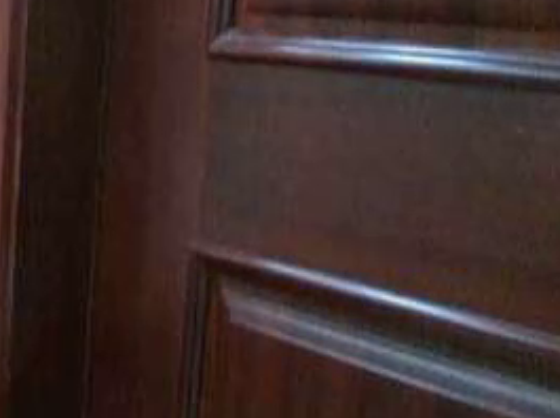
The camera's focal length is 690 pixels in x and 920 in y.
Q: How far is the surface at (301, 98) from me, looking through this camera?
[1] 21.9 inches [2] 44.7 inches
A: [1]
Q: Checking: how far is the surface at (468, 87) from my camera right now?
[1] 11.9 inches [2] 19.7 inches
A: [2]
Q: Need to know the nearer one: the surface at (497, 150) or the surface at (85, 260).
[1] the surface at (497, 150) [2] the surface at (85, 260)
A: [1]
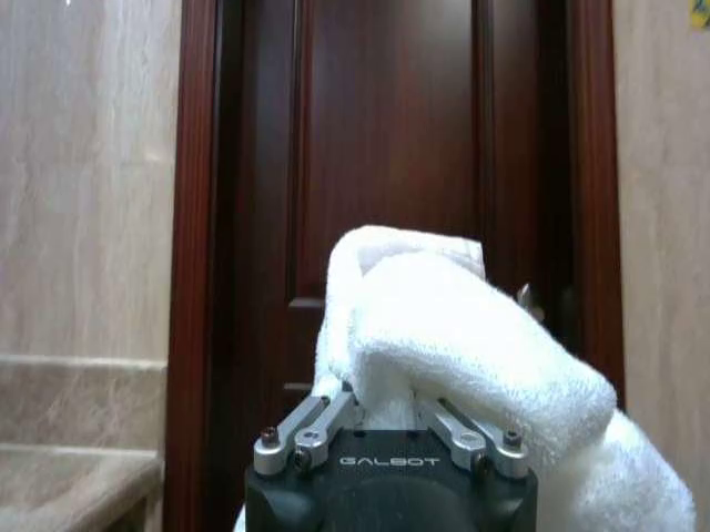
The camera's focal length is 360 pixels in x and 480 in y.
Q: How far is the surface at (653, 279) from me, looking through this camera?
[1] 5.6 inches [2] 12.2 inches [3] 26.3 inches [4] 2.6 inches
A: [3]
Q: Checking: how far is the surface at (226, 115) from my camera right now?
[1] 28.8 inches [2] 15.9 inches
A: [1]
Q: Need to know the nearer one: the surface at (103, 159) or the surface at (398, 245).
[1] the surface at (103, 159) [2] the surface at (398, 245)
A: [2]
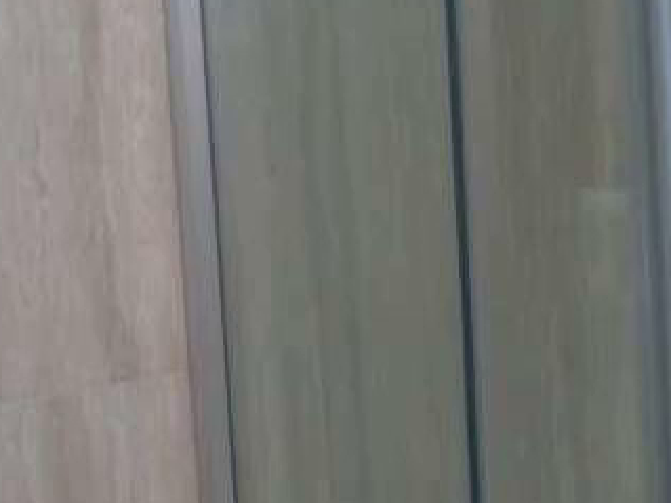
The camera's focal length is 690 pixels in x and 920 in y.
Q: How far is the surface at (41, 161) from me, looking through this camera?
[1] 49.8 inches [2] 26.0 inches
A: [2]
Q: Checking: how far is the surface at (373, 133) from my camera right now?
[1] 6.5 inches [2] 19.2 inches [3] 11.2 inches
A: [2]
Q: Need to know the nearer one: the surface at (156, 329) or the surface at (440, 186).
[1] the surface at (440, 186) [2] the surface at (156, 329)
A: [1]
